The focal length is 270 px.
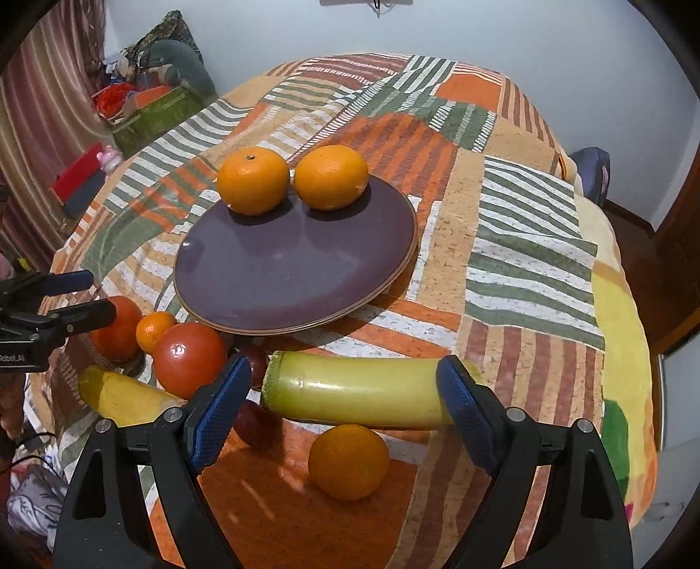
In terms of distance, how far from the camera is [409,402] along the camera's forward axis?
11.4cm

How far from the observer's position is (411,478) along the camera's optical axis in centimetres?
11.2

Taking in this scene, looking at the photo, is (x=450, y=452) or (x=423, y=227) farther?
(x=423, y=227)

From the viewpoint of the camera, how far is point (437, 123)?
1.026ft

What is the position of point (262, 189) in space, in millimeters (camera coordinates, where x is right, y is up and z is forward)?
(-66, 83, 206)

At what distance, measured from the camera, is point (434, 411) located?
11.2 cm

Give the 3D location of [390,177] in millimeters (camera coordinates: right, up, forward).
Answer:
(47, 110, 245)

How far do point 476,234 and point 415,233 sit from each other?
5.4 cm

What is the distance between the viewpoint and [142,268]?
21.5 centimetres

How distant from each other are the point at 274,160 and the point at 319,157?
0.04m

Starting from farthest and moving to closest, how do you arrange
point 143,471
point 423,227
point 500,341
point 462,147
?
1. point 462,147
2. point 423,227
3. point 500,341
4. point 143,471

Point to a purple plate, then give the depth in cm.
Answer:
[280,272], 19.0 cm

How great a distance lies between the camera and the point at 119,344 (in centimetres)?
13.8

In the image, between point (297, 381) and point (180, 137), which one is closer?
point (297, 381)

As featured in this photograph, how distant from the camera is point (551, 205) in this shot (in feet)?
0.71

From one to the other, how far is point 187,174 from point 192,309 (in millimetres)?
234

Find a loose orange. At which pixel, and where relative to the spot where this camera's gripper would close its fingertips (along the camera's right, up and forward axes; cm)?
(349,462), offset (0.2, -3.5, -3.3)

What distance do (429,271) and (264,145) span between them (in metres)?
0.25

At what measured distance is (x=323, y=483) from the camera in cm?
9.5
